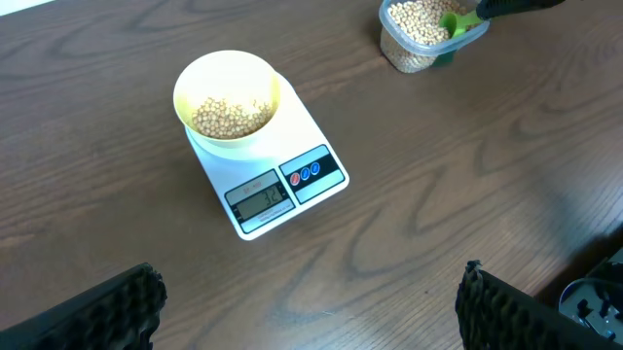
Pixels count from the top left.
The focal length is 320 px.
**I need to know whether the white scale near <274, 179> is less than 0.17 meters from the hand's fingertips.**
Nope.

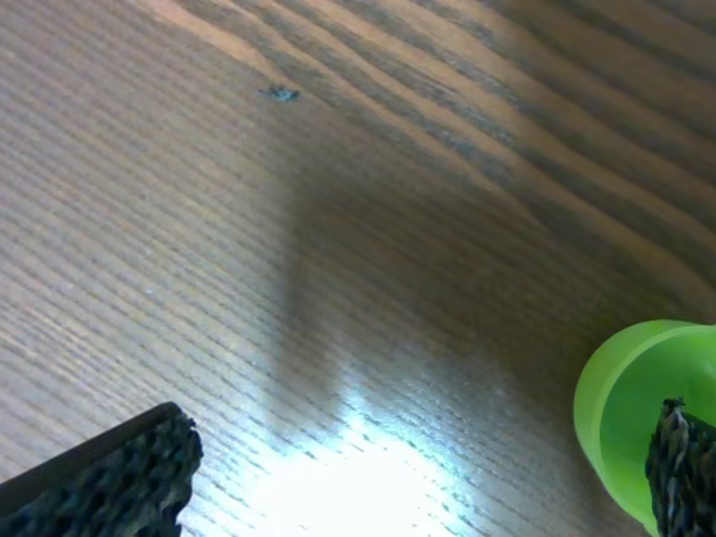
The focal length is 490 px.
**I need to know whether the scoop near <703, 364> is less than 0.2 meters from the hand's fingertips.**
Yep.

